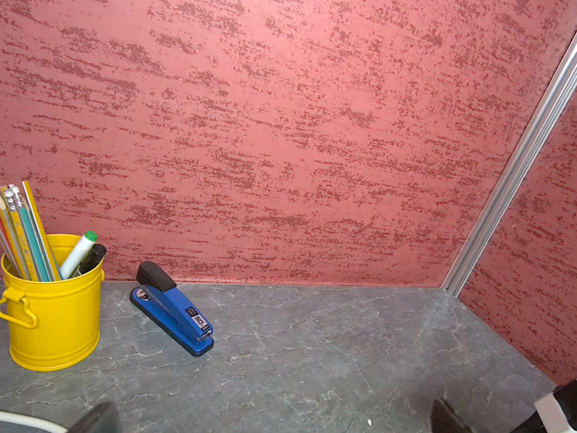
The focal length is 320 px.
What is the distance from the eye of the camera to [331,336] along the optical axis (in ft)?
1.768

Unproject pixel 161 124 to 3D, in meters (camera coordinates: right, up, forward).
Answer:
(-0.183, 0.122, 0.456)

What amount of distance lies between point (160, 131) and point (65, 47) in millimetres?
136

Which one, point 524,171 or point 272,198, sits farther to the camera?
point 524,171

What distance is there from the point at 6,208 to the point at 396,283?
0.762 meters

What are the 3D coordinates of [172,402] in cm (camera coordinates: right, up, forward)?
(-13.4, -20.1, 35.1)

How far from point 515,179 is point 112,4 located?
2.774ft

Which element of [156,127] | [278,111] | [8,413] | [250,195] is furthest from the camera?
[250,195]

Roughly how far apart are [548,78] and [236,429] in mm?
859

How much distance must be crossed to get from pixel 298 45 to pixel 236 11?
98 millimetres

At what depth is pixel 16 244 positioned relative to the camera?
299 mm

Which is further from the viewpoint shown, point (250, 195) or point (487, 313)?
point (487, 313)

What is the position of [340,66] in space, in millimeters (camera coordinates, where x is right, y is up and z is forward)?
(81, 219, 520)

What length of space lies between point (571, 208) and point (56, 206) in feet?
3.106

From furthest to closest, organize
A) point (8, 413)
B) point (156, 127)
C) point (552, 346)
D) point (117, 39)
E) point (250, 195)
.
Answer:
point (552, 346)
point (250, 195)
point (156, 127)
point (117, 39)
point (8, 413)

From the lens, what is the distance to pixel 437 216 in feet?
2.482

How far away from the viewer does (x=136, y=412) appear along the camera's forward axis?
32.8 centimetres

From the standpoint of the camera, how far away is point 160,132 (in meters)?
0.459

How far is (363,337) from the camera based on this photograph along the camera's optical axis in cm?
56.1

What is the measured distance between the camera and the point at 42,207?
44.2cm

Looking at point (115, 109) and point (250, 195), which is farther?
point (250, 195)

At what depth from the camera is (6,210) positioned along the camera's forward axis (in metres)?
0.289

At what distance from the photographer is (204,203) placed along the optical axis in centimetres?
52.8
